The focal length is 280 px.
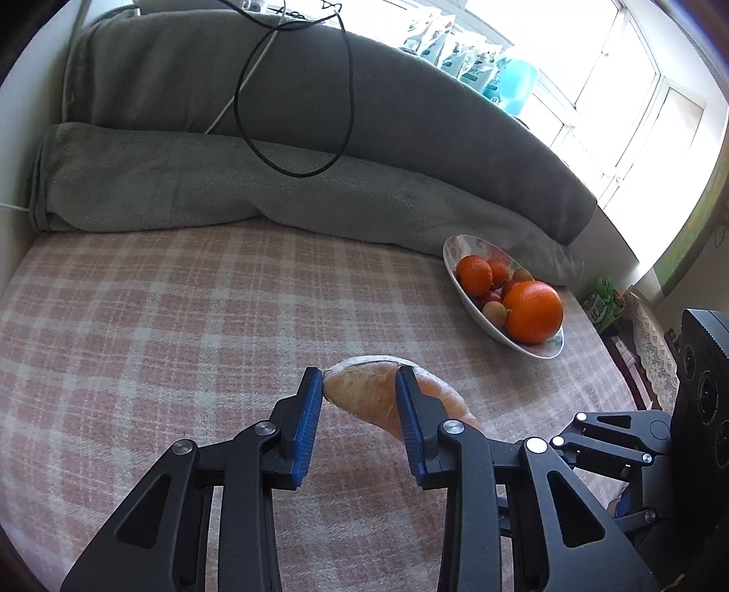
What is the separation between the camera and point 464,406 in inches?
5.05

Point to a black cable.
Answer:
(291,114)

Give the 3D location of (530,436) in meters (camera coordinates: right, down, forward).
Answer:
(0.149, 0.116, 0.191)

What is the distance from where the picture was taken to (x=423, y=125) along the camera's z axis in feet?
0.82

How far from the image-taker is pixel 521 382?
235mm

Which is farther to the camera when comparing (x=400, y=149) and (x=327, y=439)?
(x=400, y=149)

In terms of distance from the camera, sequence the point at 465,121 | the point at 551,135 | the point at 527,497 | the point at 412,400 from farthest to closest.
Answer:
the point at 551,135
the point at 465,121
the point at 412,400
the point at 527,497

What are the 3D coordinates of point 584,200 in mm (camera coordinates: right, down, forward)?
(414, -188, 365)

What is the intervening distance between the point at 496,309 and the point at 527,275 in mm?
109

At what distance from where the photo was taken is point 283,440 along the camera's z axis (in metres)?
0.07

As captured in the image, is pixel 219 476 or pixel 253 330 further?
pixel 253 330

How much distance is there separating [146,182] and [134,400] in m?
0.18

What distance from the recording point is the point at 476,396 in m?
0.20

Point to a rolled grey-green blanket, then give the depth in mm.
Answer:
[227,181], 202 mm

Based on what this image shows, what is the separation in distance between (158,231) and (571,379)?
0.48m

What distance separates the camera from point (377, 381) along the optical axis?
12.6 cm

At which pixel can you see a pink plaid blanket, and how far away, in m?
(182, 328), 0.153 m

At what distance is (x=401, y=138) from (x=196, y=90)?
0.21 m

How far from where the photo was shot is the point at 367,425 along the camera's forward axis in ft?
0.52

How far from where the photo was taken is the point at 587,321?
0.41 meters
